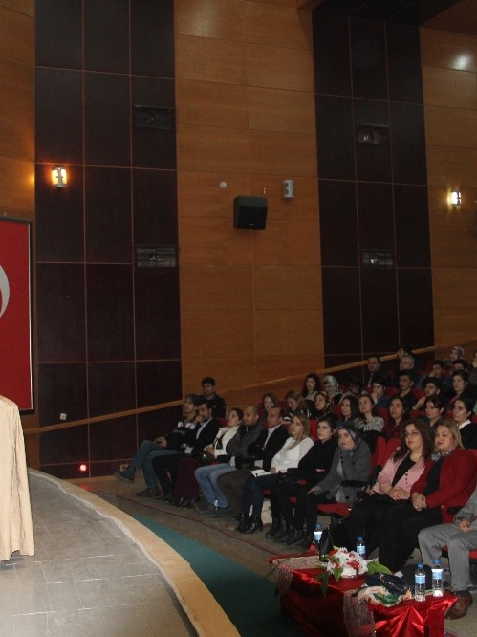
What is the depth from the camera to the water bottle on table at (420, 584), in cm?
379.9
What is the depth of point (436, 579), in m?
3.83
